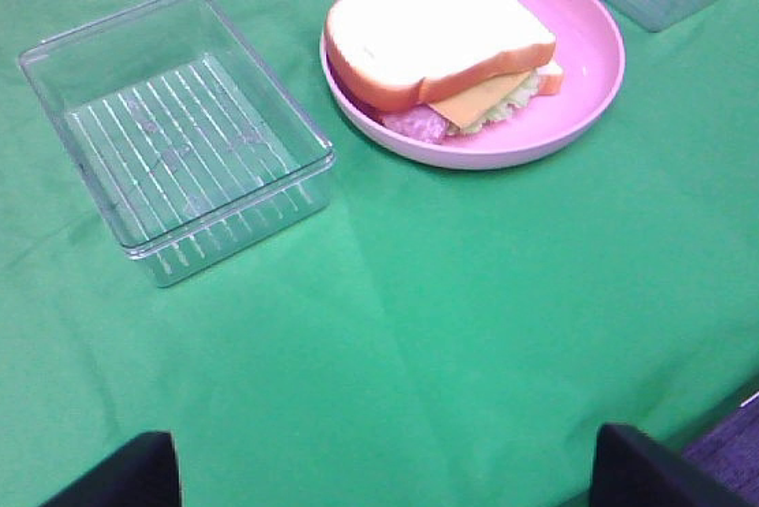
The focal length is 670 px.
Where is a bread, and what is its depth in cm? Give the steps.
Pixel: (403, 53)
Opposite edges: (328, 56), (552, 56)
Size in the image = 552 - 328 = 224 px
Real size ≈ 14.8 cm
Depth = focal length × real size / size in the image = 670 × 14.8 / 224 = 44.3 cm
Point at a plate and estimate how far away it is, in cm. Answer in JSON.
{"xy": [591, 53], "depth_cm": 48.9}
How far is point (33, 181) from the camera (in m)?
0.448
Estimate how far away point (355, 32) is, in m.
0.442
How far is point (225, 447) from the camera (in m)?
0.356
